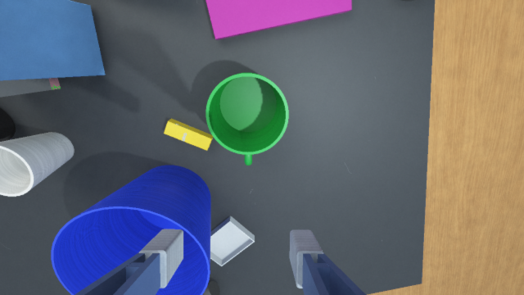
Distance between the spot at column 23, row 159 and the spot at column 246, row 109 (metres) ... 0.270
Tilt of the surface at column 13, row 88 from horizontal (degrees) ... 90
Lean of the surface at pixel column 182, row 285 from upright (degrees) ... 9
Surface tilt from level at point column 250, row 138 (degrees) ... 87
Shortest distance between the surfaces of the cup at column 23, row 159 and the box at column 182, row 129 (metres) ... 0.143
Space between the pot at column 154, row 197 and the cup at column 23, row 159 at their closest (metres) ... 0.077
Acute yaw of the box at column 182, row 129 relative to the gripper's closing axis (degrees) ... 24
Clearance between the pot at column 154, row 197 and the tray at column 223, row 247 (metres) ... 0.028
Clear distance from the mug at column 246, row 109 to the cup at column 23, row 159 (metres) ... 0.217
